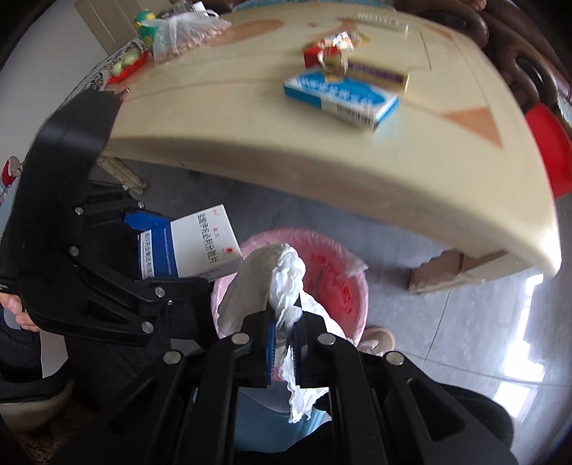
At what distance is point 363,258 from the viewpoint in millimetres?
605

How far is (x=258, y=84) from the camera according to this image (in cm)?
24.0

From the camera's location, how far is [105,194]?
0.137m

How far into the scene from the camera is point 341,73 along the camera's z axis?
0.595 feet

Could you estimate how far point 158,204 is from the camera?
0.827 metres

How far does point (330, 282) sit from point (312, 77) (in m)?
0.414

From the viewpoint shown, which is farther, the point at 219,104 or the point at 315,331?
the point at 219,104

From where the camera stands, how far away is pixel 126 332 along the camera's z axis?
3.47 inches

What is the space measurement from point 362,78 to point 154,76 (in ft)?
1.635

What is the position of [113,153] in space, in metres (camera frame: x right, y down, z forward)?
(-0.390, -0.200, 0.361)

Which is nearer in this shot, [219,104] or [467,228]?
[467,228]

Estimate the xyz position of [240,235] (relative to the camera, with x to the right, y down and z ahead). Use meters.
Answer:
(-0.139, -0.019, 0.703)

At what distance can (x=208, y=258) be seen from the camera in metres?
0.160

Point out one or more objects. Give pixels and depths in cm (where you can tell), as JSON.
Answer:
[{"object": "blue medicine box", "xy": [340, 97], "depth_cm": 17.4}, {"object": "cream table", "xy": [358, 161], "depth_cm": 17.6}, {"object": "red stool", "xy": [546, 143]}, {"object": "crumpled white tissue", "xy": [272, 283], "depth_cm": 10.2}, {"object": "bin", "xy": [340, 275]}, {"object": "red box", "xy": [314, 53]}]

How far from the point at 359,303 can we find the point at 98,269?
13.07 inches

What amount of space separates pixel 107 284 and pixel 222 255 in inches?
3.46

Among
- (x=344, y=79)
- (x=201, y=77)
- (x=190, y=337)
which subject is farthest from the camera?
(x=190, y=337)

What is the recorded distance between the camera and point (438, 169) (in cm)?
15.9
